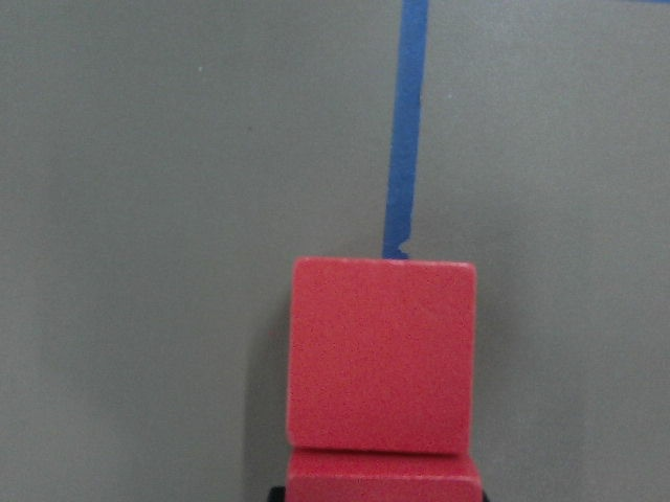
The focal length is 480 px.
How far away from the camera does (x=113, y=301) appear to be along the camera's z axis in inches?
7.05

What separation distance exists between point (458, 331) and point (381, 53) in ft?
0.361

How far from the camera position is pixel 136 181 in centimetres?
18.0

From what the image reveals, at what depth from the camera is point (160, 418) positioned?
178 millimetres

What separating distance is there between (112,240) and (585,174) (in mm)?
177

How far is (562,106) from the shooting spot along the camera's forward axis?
0.179 metres

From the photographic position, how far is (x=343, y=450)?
12.6 centimetres

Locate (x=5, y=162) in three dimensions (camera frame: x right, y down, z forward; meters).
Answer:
(-0.124, -0.033, 0.181)

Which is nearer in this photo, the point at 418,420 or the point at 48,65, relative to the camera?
the point at 418,420

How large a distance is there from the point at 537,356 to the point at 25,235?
195 millimetres

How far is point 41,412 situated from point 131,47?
140mm

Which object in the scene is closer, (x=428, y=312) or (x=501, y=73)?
(x=428, y=312)

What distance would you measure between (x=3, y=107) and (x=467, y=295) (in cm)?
18.1

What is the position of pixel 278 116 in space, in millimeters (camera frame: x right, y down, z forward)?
(-21, -50, 180)

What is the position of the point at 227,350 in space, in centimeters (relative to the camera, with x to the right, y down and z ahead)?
(-4.0, 3.8, 17.8)

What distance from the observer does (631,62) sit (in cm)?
17.9

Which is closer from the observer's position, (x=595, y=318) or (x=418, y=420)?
(x=418, y=420)

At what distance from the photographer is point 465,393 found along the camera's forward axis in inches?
4.88

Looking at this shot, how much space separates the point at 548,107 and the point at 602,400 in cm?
11.0

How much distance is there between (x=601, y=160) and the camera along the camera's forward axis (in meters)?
0.178

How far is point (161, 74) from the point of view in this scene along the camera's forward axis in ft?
0.594
